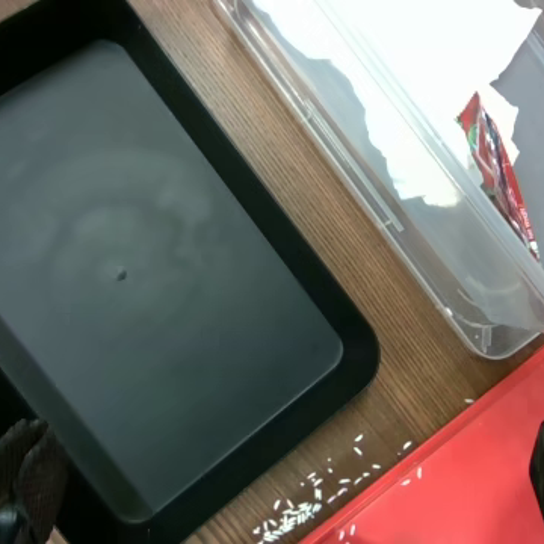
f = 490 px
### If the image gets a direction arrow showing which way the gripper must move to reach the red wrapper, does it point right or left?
right

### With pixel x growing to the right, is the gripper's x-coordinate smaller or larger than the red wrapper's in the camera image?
smaller

